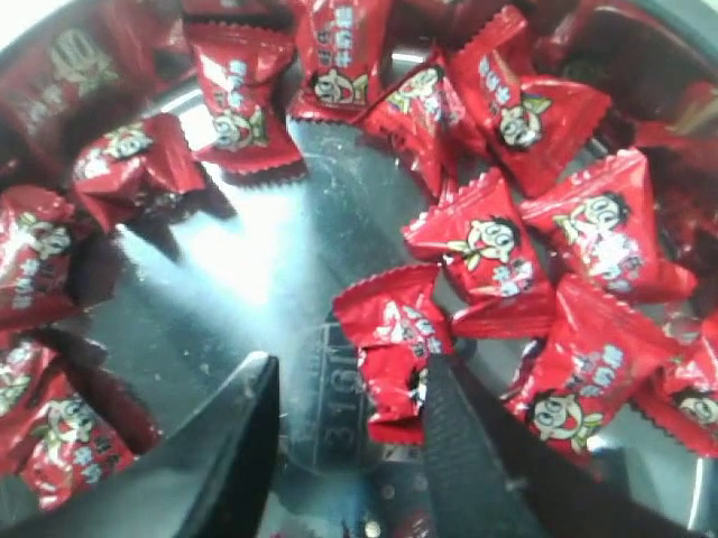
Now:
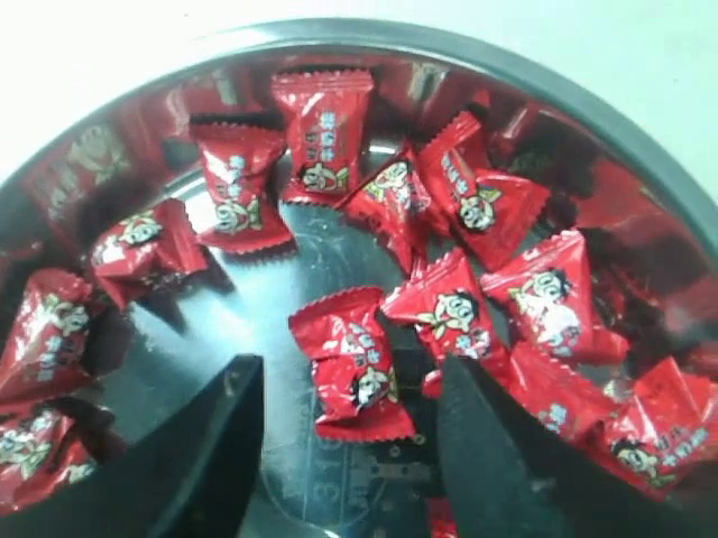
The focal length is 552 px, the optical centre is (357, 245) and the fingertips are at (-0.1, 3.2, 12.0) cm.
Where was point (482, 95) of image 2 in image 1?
out of view
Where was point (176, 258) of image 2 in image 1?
[169, 176]
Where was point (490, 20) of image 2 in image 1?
out of view
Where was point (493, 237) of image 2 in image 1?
[537, 155]
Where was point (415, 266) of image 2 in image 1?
[445, 188]
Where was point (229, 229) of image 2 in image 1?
[229, 145]
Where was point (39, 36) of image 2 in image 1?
out of view
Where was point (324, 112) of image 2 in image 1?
[340, 7]
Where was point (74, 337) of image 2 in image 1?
[54, 261]
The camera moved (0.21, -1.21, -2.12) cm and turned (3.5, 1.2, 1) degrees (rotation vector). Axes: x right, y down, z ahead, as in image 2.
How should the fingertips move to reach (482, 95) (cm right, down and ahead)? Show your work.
Same point in image 1: out of view, so can't triangulate
Depth by eye ~ 15.0 cm
Right of the camera = (x - centre x) * depth / focal length = (482 - 357) * 15.0 / 552 = 3.4 cm
Down from the camera = (y - centre y) * depth / focal length = (95 - 245) * 15.0 / 552 = -4.1 cm
Offset = (right, down, depth) - fingertips = (3.4, -4.1, 15.0) - (-0.1, 3.2, 12.0) = (3.5, -7.3, 3.0) cm
Between the fingers? no
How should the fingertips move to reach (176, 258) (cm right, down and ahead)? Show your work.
Same point in image 1: (169, 176)
Lens distortion: small
Without the rotation = (169, 176) rotated by (-3.5, -1.2, -1) degrees = (156, 213)
Shift in y = 213 - 258 = -45 px
Pixels from centre = 213 - 245 = -32 px
Depth = (focal length * move down - pixels from centre * move ahead) / shift = (552 * (-1.21) - (-32) * (-2.12)) / (-45) = (-667.92 - 67.84) / (-45) = -735.76 / (-45) = 16.4 cm
Right of the camera = (x - centre x) * depth / focal length = (176 - 357) * 16.4 / 552 = -5.4 cm
Down from the camera = (y - centre y) * depth / focal length = (258 - 245) * 16.4 / 552 = 0.4 cm
Offset = (right, down, depth) - fingertips = (-5.4, 0.4, 16.4) - (-0.1, 3.2, 12.0) = (-5.3, -2.8, 4.4) cm
Between the fingers? no
